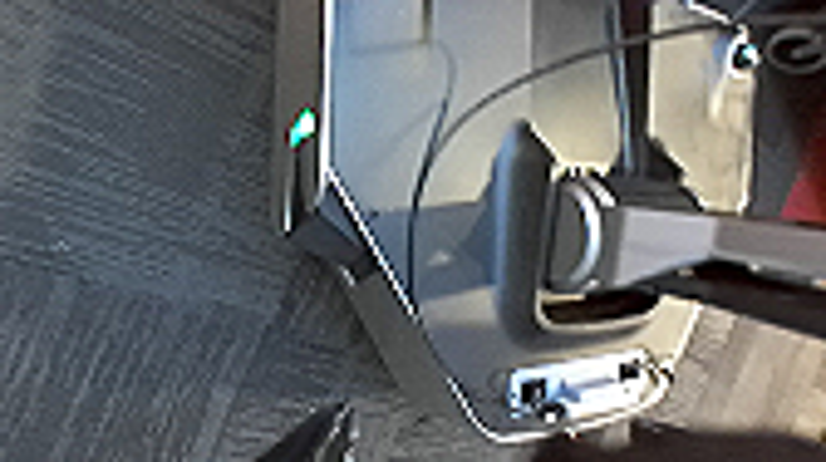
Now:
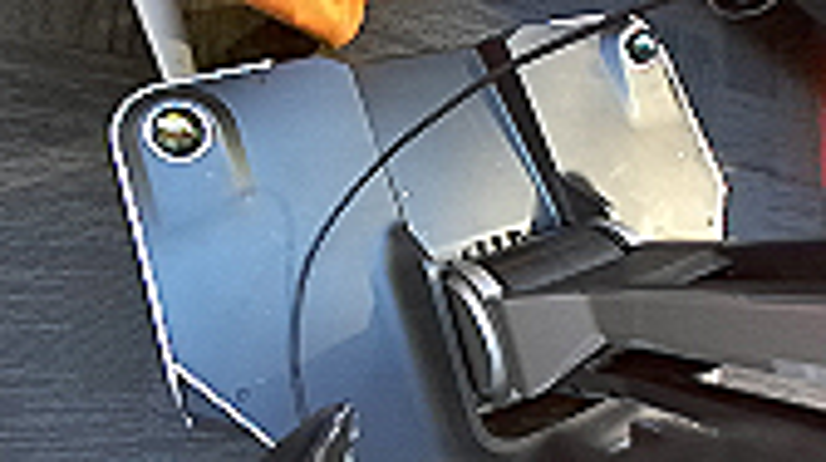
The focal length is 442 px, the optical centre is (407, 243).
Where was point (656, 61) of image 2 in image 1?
[750, 76]
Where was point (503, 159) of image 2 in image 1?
[606, 109]
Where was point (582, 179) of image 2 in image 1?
[663, 147]
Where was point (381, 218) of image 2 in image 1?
[515, 113]
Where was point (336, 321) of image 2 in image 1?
[457, 185]
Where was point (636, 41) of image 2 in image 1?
[744, 51]
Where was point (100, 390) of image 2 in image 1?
[160, 181]
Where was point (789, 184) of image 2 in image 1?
hidden
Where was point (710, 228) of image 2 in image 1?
hidden
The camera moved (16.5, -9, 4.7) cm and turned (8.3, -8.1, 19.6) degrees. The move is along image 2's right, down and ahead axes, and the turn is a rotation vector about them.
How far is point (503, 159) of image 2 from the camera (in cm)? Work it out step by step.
Match in image 1: (606, 109)
Lens distortion: small
Corrected for the turn = (606, 109) rotated by (-8.3, 8.1, -19.6) degrees = (626, 99)
Parallax in x = 626 - 503 = 123 px
Pixels from centre = 626 - 407 = 219 px
Depth = (focal length * move right - pixels from centre * move ahead) / parallax = (442 * 16.5 - 219 * 4.7) / 123 = (7293 - 1029.3) / 123 = 6263.7 / 123 = 50.9 cm
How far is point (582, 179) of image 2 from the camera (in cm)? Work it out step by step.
Match in image 1: (663, 147)
Lens distortion: small
Corrected for the turn = (663, 147) rotated by (-8.3, 8.1, -19.6) degrees = (701, 111)
Parallax in x = 701 - 582 = 119 px
Pixels from centre = 701 - 407 = 294 px
Depth = (focal length * move right - pixels from centre * move ahead) / parallax = (442 * 16.5 - 294 * 4.7) / 119 = (7293 - 1381.8) / 119 = 5911.2 / 119 = 49.7 cm
